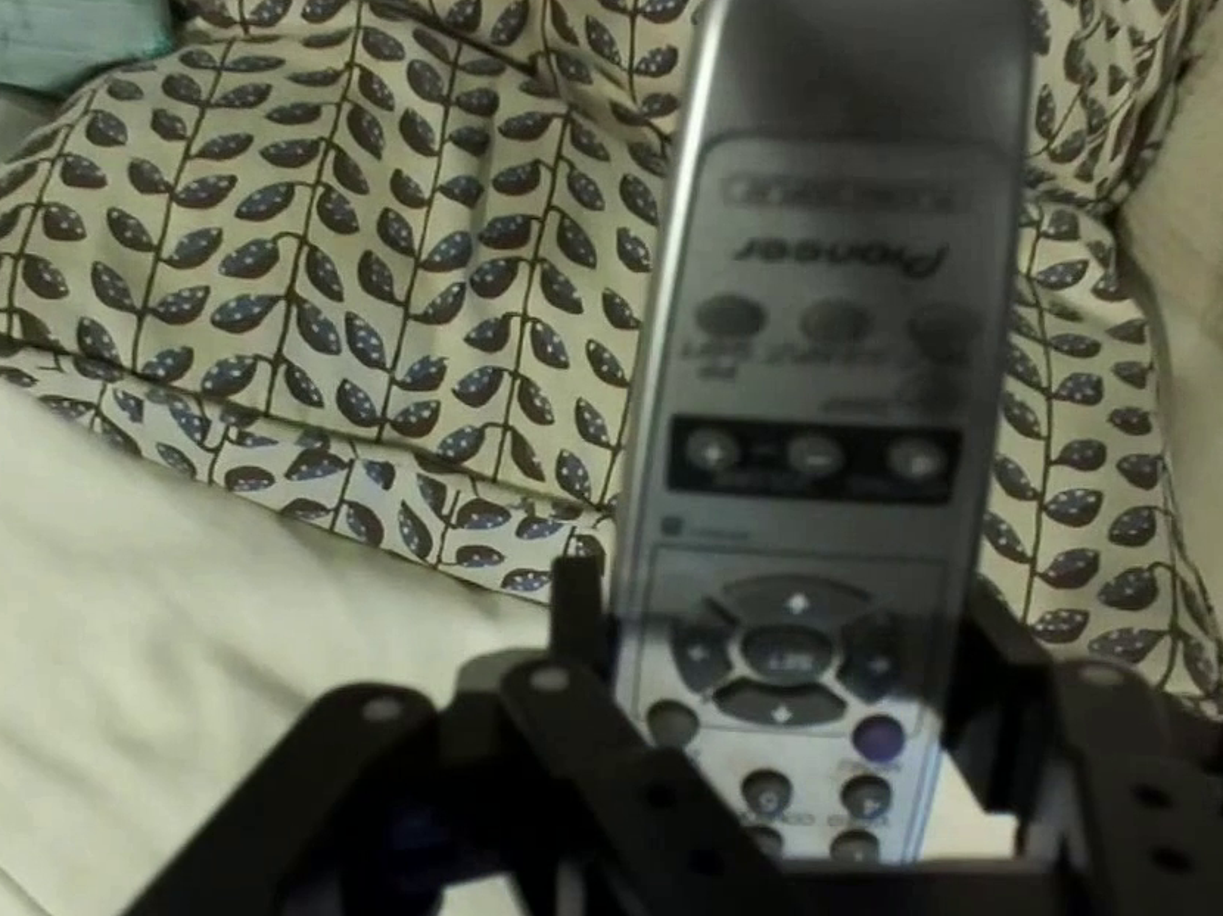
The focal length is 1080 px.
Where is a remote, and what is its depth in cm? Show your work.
Location: (831, 292)
Edges: (636, 386), (993, 431)
Size in the image = √((993 - 636)² + (431 - 386)²) = 360 px
Physical size ≈ 4.4 cm
Distance from the camera = focal length · physical size / size in the image = 1080 · 4.4 / 360 = 13.2 cm
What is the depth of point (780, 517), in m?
0.135
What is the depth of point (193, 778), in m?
0.360
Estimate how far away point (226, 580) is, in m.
0.371
